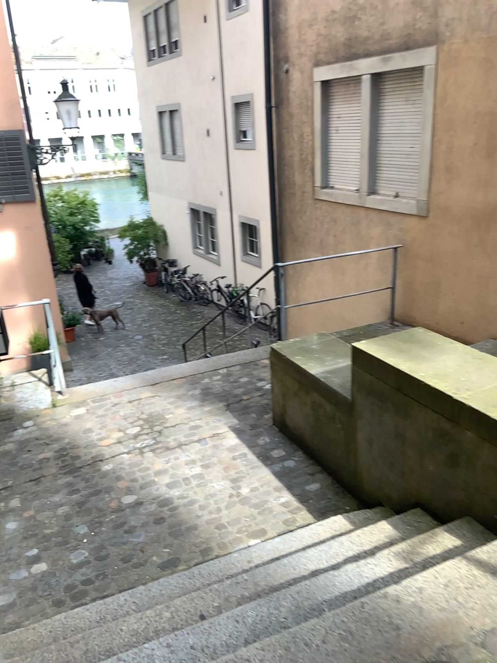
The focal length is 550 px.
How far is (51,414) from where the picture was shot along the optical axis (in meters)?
4.58

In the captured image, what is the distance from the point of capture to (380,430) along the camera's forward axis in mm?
2957

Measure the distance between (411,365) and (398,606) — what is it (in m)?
1.19

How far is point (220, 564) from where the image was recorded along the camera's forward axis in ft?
8.95

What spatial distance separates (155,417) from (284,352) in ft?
4.21

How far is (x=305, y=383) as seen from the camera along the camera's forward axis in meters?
3.55

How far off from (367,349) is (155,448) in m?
1.87

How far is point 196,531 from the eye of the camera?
10.3ft

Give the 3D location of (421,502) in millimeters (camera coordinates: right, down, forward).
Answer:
(887, 905, 2812)

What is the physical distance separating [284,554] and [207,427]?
5.79 feet

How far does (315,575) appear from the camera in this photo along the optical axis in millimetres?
2256

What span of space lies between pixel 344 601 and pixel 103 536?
169 centimetres

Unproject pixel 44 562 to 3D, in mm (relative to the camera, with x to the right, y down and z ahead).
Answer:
(-1096, 1280, 2982)

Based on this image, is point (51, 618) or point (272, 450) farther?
point (272, 450)

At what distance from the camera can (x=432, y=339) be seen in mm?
3033

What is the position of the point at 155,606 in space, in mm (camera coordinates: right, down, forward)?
(-389, 1189, 2336)

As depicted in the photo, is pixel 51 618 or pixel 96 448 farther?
pixel 96 448

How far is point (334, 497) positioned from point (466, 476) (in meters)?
1.06

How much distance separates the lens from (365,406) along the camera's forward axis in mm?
3045

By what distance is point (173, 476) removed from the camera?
3676 mm
